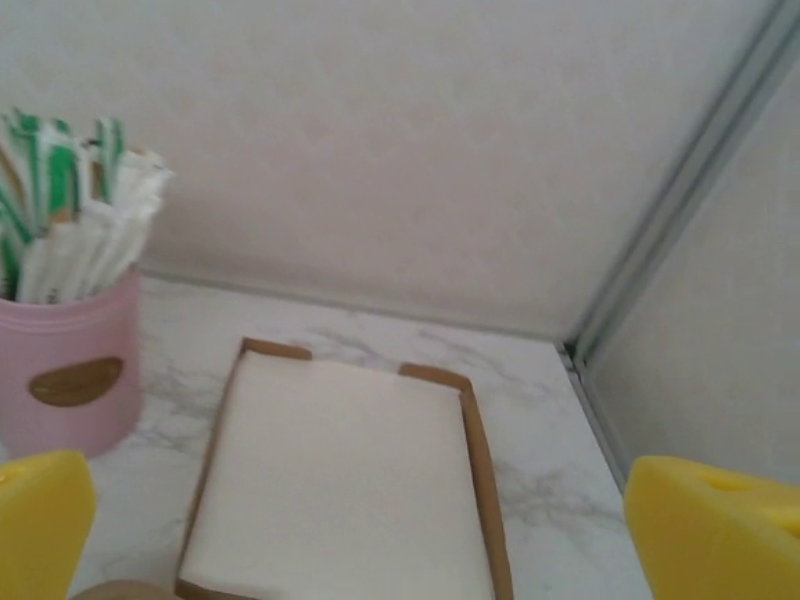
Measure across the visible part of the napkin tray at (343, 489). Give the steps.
True span ~ 21.6 cm
Edge pixels: (203, 469), (492, 469)
Span in the image = 492 - 203 = 289 px
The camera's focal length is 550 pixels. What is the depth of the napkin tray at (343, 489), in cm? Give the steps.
Distance from the camera = focal length * true span / span in the image = 550 * 21.6 / 289 = 41.1 cm
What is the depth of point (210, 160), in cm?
54.5
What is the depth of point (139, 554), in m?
0.364
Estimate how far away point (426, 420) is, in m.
0.461
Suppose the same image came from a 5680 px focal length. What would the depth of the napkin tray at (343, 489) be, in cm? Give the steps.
Distance from the camera = focal length * true span / span in the image = 5680 * 21.6 / 289 = 424.5 cm
